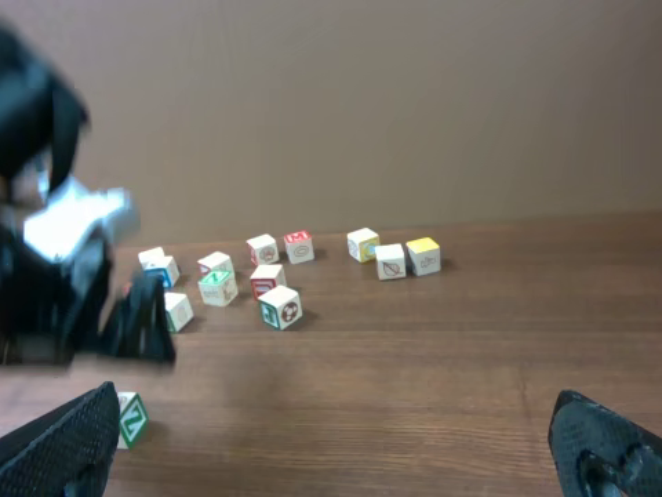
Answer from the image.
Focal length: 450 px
Input: What's the camera depth reading for the surface at (130,348) (m)?
Output: 0.259 m
Input: Compute the depth of the surface at (567,195) in camera coordinates. (in m)
Output: 0.583 m
Input: Tell me if the surface at (105,167) is farther away than the surface at (355,251). Return a boolean.
Output: true
Input: At what distance from the camera does the surface at (397,457) appear (m)?
Output: 0.297 m
Input: i need the depth for the surface at (80,347)
(in m)
Output: 0.253 m
Input: What's the range from the camera to the surface at (319,195) (m)?
Output: 0.630 m
Input: what is distance between the surface at (319,195) and the surface at (397,457)
(in m)
Output: 0.400 m
